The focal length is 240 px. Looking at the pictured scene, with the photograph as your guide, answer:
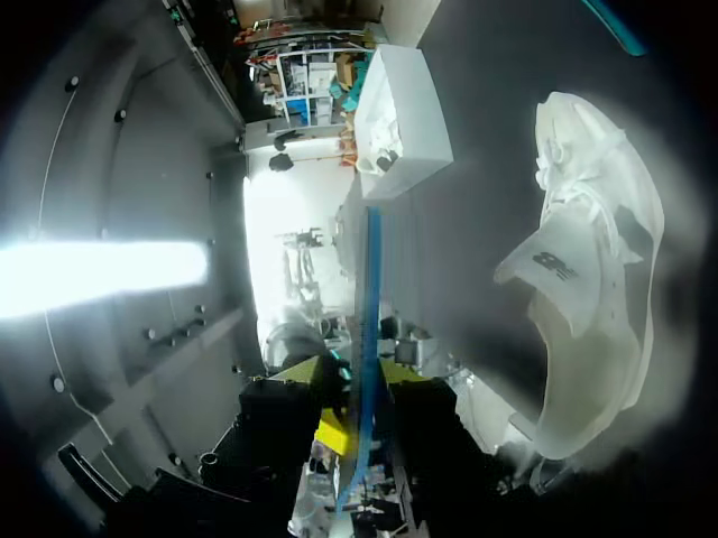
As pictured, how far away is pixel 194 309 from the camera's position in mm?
2910

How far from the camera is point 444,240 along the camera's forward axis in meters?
0.45

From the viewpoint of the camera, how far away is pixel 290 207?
4644 millimetres

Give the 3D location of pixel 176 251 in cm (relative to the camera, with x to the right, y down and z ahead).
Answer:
(-205.3, -23.9, 224.0)

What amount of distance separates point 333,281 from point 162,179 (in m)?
3.48

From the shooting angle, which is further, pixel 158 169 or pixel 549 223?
pixel 158 169

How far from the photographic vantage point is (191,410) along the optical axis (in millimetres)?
2195

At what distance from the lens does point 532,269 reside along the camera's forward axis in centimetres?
7.9

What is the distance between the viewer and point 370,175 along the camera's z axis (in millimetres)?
667

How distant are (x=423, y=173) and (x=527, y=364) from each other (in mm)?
401

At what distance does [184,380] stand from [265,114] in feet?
17.79

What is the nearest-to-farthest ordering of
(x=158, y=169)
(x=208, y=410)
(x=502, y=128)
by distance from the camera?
1. (x=502, y=128)
2. (x=158, y=169)
3. (x=208, y=410)

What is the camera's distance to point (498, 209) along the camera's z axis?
274 mm

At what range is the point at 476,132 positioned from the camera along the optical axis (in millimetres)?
277

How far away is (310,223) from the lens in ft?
15.40

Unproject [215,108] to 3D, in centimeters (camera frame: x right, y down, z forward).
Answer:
(-246.2, -298.8, 302.6)

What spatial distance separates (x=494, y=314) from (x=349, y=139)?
519.3 cm

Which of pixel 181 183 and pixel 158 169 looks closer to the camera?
pixel 158 169

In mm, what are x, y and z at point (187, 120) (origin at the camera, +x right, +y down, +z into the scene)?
(-2446, -2274, 2372)

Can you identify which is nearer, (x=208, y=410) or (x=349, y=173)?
(x=208, y=410)

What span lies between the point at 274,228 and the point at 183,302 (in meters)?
2.48

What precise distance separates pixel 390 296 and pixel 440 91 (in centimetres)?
75.0

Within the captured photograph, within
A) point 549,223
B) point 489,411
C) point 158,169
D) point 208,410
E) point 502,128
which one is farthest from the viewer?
point 208,410
